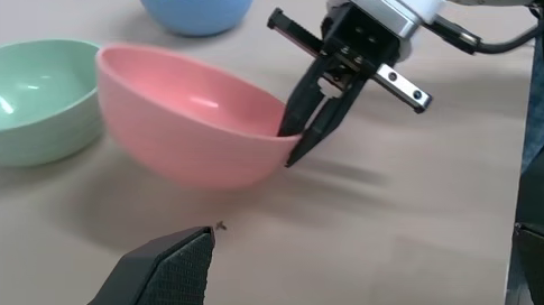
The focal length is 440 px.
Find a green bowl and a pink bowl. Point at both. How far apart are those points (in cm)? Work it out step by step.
Green bowl: pixel (30, 98), depth ≈ 36.9 cm
Pink bowl: pixel (191, 121), depth ≈ 22.2 cm
Offset in the image plane ≈ 18.7 cm
Depth offset = 36.9 − 22.2 = 14.7 cm
Straight-line distance = √(offset in the image plane² + depth offset²) = √(18.7² + 14.7²) = 23.8 cm
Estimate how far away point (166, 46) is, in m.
0.464
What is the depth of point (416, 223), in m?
0.292
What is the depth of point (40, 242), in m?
0.277
